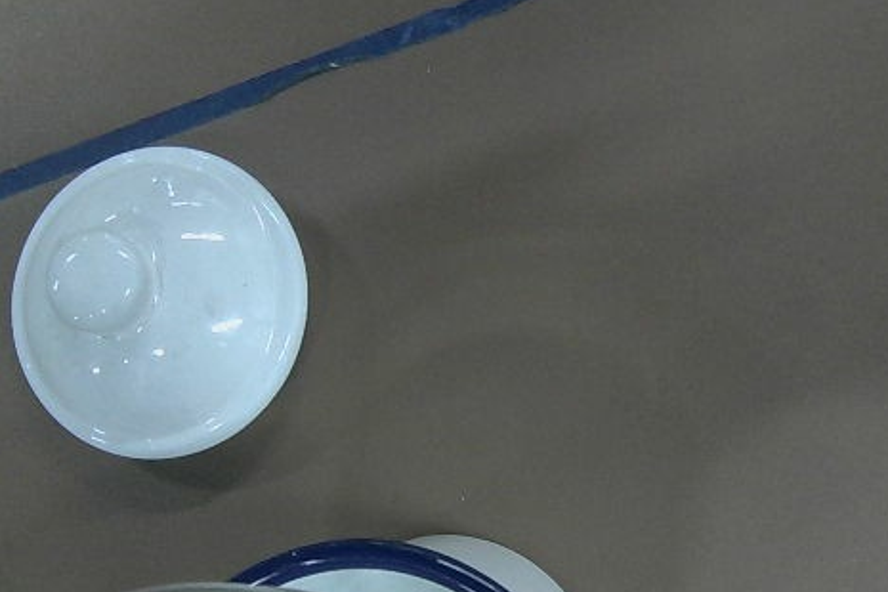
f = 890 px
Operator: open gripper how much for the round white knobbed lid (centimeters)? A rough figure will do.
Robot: 9 cm
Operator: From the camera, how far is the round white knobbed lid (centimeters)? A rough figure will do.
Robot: 28 cm
